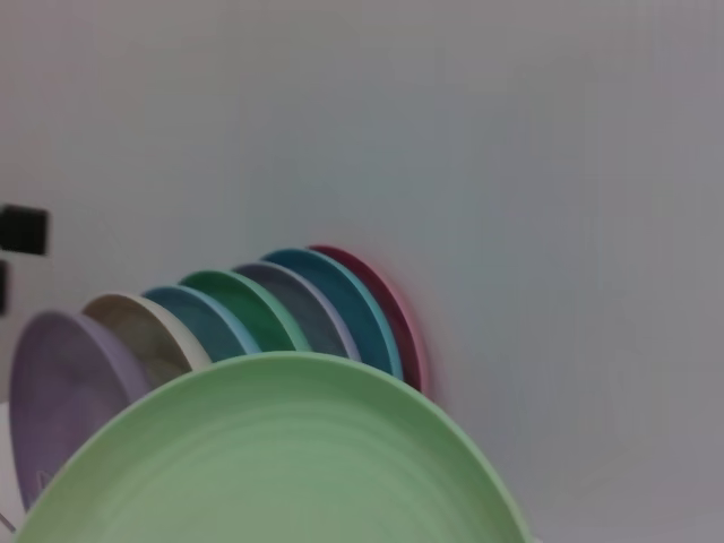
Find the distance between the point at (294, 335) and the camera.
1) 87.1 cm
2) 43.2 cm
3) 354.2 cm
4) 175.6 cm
2
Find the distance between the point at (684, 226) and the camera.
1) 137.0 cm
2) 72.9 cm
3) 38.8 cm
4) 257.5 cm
3
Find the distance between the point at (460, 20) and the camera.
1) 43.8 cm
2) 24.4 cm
1
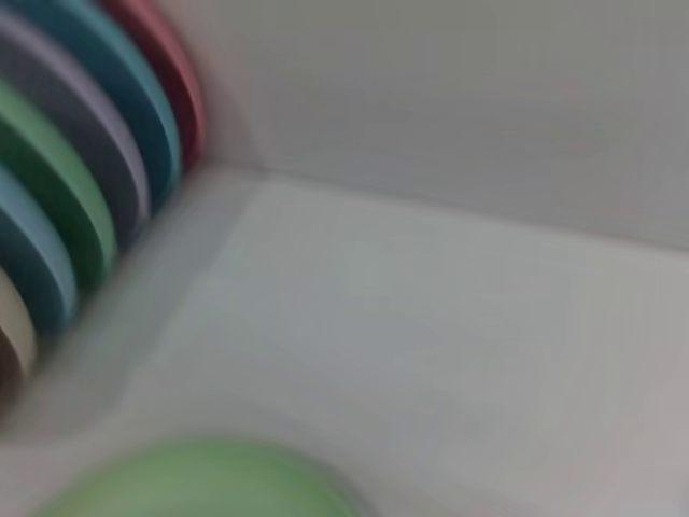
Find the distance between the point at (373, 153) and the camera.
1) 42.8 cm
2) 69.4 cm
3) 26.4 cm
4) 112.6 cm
1
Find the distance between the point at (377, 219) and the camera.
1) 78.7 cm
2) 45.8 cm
2
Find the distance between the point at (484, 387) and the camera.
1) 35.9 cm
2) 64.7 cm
1
